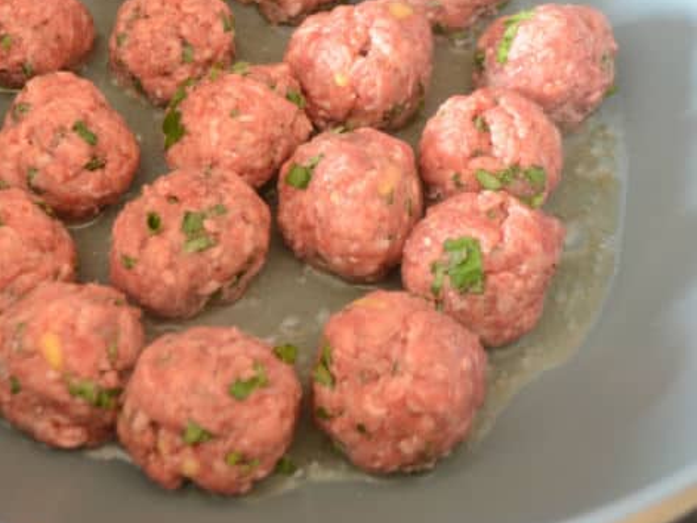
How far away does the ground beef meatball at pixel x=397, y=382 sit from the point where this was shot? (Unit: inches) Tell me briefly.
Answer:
15.0 inches from the camera.
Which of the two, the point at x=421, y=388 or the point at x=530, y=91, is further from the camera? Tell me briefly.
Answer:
The point at x=530, y=91, I'd say.
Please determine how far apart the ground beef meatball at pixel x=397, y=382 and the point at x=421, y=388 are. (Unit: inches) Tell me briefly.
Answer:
Approximately 0.2 inches.
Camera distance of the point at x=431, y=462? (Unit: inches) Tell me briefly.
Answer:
The point at x=431, y=462 sits about 15.2 inches away.
